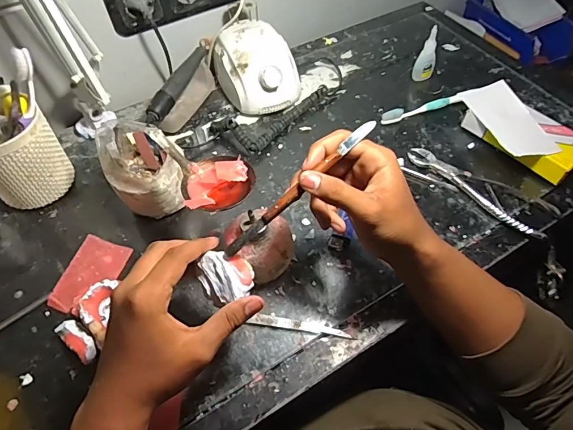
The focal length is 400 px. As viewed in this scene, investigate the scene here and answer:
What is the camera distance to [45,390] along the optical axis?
1.281 feet

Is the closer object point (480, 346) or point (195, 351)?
point (195, 351)

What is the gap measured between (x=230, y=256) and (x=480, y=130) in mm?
403

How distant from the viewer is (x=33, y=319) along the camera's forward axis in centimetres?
42.9

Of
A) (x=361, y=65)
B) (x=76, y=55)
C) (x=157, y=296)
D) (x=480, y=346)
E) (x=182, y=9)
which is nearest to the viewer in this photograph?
(x=157, y=296)

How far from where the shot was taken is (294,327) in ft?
1.370

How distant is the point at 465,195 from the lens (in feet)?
1.675

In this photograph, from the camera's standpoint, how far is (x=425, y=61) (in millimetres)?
622

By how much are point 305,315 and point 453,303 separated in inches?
5.81

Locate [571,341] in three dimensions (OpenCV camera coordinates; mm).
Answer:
(282, 125, 391)

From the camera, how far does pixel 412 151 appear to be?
1.813 ft

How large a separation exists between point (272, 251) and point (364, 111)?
30.6cm

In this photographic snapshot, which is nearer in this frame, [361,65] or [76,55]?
[76,55]

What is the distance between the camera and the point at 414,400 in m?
0.442

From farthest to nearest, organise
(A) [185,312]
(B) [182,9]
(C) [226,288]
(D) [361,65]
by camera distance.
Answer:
1. (D) [361,65]
2. (B) [182,9]
3. (A) [185,312]
4. (C) [226,288]

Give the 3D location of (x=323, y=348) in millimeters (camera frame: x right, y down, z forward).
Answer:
(37, 134, 407)

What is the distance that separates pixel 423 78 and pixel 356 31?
0.180m

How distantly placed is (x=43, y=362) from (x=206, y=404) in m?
0.167

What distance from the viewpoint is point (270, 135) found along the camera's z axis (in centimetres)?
56.7

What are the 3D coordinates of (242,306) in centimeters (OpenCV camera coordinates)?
(-3.6, 7.7, 34.2)

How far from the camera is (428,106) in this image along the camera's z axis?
59.3 centimetres

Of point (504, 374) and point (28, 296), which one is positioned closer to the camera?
point (504, 374)

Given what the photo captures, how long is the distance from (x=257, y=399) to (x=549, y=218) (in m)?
0.399
